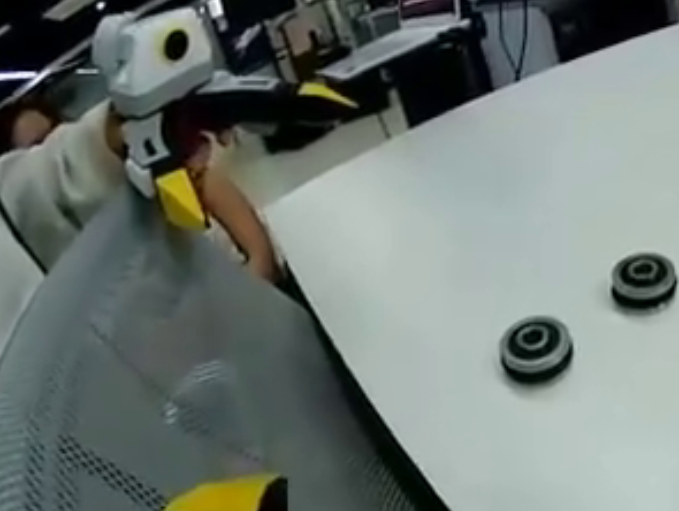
**Question:** Is the spot at x=647, y=166 nearer the camera than the spot at x=316, y=252, or is it the reverse?
**Answer:** the spot at x=647, y=166

**Question:** how far away is the spot at x=242, y=252 from the camera in this shot
In centimetres, please.
**Answer:** about 93 centimeters

**Question:** How far into the scene is the spot at x=413, y=362, counting from the camera? In centimetres, please.
**Answer:** about 32 centimeters

**Question:** Say the depth of the spot at x=256, y=81. In centimetres, please.
**Answer:** about 36 centimeters

**Question:** what depth is the spot at x=341, y=334 at
In centimetres, please.
**Answer:** about 38 centimeters

**Question:** The spot at x=555, y=210 — depth? In centimetres, please.
**Answer:** about 39 centimeters

**Question:** Roughly how far is the spot at x=341, y=334 from the spot at x=555, y=210 in the actual scene? In centimetres, please.
**Answer:** about 21 centimeters

